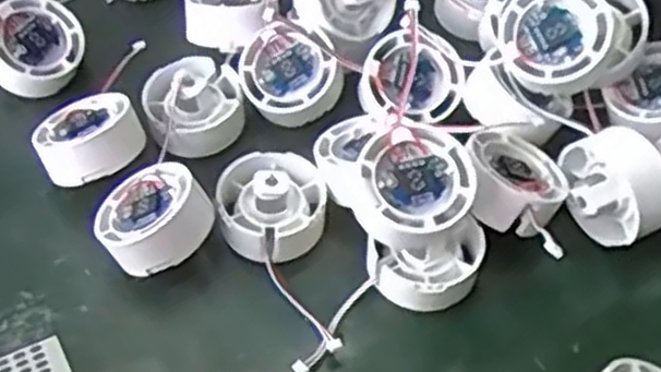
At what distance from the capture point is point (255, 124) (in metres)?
0.480

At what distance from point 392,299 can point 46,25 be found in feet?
0.847

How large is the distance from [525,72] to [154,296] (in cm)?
21.8

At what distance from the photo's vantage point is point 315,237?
1.413 ft

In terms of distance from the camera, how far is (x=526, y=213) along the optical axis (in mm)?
414

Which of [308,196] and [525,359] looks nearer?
[525,359]

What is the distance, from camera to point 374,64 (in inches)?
18.29

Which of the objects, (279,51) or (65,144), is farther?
(279,51)

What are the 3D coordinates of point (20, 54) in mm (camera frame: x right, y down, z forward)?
(-178, -76, 481)

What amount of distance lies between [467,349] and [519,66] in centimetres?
14.6

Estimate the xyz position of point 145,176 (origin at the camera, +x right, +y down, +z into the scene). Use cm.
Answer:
(-9.4, -0.5, 42.8)

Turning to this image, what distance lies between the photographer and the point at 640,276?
439 millimetres

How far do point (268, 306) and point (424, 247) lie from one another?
0.080m

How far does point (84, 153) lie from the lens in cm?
42.6

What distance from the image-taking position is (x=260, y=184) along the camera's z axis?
0.424 meters

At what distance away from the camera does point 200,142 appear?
1.506 ft

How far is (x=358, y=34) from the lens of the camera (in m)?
0.494

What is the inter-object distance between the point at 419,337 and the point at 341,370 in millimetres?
40

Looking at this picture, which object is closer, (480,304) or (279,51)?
(480,304)

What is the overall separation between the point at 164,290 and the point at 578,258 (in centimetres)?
20.6

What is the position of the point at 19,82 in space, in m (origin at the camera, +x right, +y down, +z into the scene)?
(-0.177, -0.059, 0.475)
